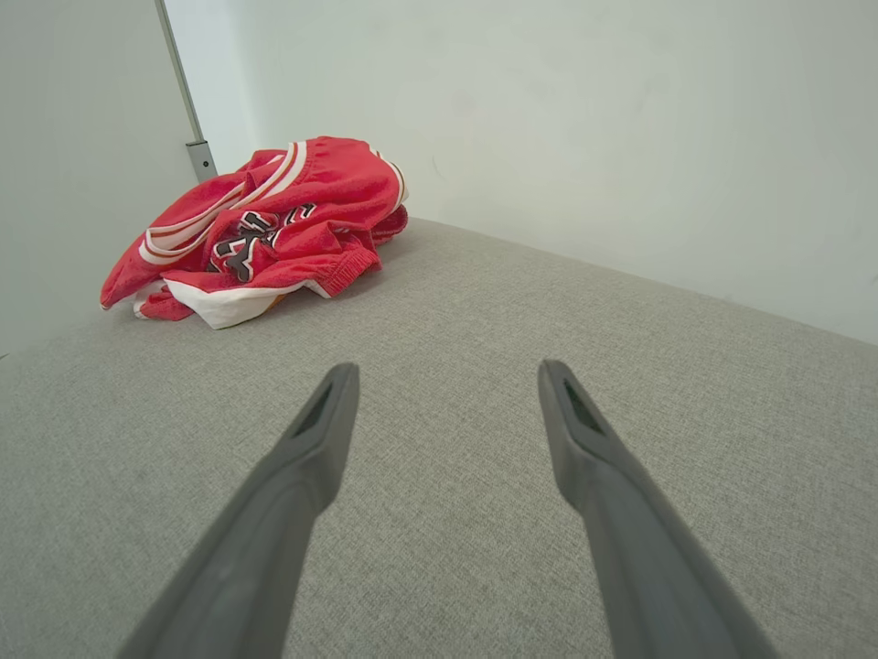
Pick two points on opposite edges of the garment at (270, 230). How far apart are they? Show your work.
Real span ≈ 25.9 cm
Edge pixels: (107, 278), (405, 191)
Span in pixels = √((405 - 107)² + (278 - 191)²) = 310 px
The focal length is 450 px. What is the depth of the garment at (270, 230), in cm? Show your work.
Depth = focal length · real span / span in pixels = 450 · 25.9 / 310 = 37.6 cm
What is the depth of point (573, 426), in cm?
8.9
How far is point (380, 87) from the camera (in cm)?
71.1
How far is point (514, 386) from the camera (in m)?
0.26
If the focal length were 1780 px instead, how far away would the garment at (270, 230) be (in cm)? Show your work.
Depth = focal length · real span / span in pixels = 1780 · 25.9 / 310 = 148.7 cm
